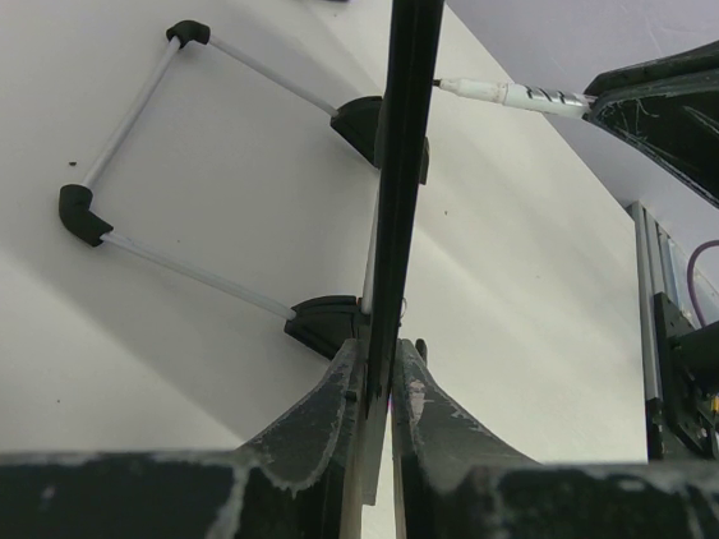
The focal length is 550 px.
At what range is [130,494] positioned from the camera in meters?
0.034

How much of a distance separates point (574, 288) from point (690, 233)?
1.317 feet

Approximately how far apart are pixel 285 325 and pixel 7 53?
16.2 cm

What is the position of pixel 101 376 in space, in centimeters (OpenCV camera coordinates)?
(-8.9, 3.7, 19.4)

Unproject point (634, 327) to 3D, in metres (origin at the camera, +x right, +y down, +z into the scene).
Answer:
(0.271, 0.057, 0.529)

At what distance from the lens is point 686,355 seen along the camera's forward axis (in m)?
0.508

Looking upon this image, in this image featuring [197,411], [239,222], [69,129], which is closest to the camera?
[197,411]

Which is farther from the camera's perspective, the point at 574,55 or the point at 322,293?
the point at 574,55

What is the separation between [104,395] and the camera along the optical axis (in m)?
0.191

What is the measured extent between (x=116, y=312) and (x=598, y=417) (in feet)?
1.111

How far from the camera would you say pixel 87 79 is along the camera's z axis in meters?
0.256

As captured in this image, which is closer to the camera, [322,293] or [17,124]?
[17,124]

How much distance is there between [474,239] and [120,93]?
9.91 inches

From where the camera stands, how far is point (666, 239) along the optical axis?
2.452ft

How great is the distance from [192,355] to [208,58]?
0.604ft

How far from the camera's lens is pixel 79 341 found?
0.195 meters

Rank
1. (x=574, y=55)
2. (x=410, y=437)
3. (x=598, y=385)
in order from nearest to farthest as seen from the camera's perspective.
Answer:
1. (x=410, y=437)
2. (x=598, y=385)
3. (x=574, y=55)

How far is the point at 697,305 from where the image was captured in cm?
68.8

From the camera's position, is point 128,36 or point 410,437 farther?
point 128,36

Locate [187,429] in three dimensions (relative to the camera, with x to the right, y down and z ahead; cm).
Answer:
(-6.3, 5.9, 20.3)

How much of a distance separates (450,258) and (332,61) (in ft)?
0.551

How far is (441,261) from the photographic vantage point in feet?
1.205

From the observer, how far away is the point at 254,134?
31.0 cm
